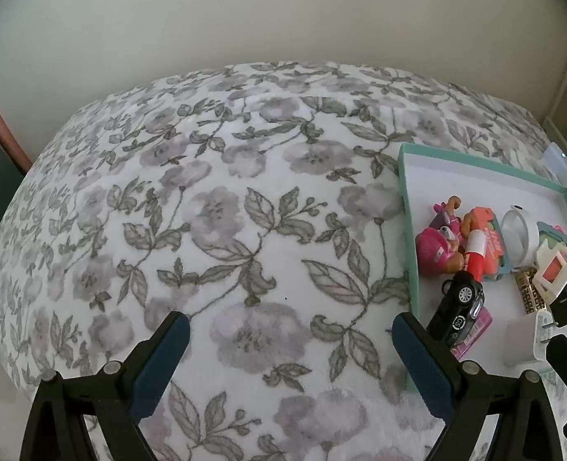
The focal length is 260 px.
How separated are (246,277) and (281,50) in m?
0.47

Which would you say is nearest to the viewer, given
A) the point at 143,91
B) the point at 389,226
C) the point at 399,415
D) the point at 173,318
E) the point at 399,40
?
the point at 173,318

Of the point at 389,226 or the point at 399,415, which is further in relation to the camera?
the point at 389,226

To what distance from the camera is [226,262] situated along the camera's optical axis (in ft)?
0.72

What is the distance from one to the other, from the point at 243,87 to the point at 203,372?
0.42m

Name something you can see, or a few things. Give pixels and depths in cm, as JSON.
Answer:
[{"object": "tray", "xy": [407, 222], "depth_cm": 19.9}, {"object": "car", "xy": [457, 308], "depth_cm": 12.8}, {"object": "floral bedspread", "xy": [249, 227], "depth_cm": 23.6}]

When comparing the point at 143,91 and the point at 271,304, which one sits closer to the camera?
the point at 271,304

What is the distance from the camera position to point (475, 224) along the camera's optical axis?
0.597ft

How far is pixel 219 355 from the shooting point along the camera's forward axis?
0.584 feet

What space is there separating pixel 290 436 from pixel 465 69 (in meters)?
0.66

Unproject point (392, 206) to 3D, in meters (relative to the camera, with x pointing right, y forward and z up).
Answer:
(0.105, 0.230, 0.024)

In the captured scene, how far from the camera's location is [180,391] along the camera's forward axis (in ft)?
0.54

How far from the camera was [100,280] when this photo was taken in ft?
0.73

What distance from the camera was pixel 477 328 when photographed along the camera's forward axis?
148mm

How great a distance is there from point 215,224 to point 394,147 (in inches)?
8.71

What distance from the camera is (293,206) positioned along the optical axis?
0.24 metres

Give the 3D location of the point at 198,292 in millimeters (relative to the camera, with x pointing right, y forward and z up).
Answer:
(-74, 208, -53)

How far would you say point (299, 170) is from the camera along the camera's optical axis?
266 millimetres
